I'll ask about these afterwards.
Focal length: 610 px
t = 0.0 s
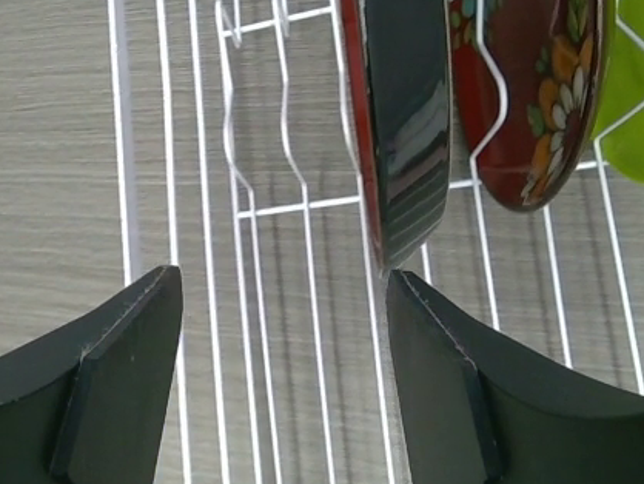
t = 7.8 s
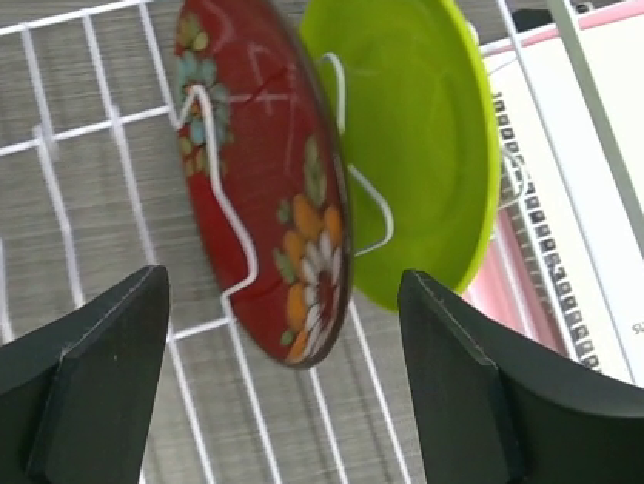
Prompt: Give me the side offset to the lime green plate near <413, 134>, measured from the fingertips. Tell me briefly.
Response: Around 1.9 inches to the right.

